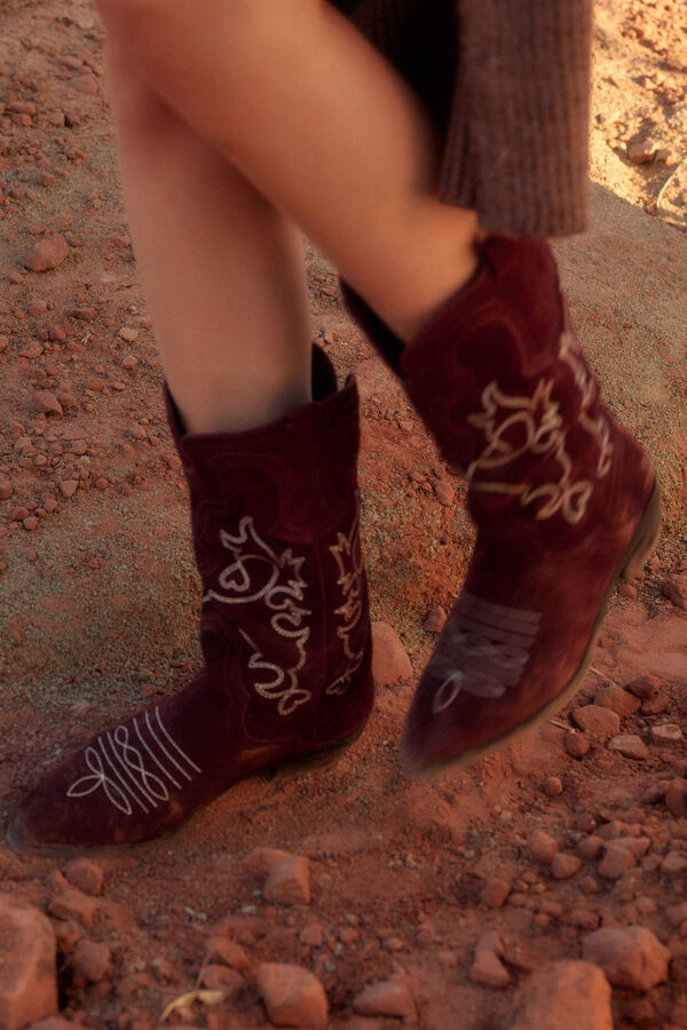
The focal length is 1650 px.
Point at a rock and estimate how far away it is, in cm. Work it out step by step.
Pixel: (628, 956)
Endpoints: (583, 939), (666, 972)
Size in pixels = sqrt((666 - 583)^2 + (972 - 939)^2) = 89 px
Actual size ≈ 5.1 cm
Depth = focal length * actual size / size in pixels = 1650 * 5.1 / 89 = 94.6 cm
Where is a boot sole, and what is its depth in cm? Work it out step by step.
Pixel: (561, 699)
Endpoints: (421, 777), (660, 489)
Size in pixels = sqrt((660 - 421)^2 + (777 - 489)^2) = 374 px
Actual size ≈ 23.6 cm
Depth = focal length * actual size / size in pixels = 1650 * 23.6 / 374 = 104.1 cm
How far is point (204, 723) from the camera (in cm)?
113.8
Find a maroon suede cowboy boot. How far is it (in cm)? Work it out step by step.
Pixel: (520, 498)
Endpoints: (515, 242), (515, 731)
Size in pixels = 731 - 242 = 489 px
Actual size ≈ 29.0 cm
Depth = focal length * actual size / size in pixels = 1650 * 29.0 / 489 = 97.9 cm
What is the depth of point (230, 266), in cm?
101.0
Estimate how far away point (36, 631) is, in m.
1.37
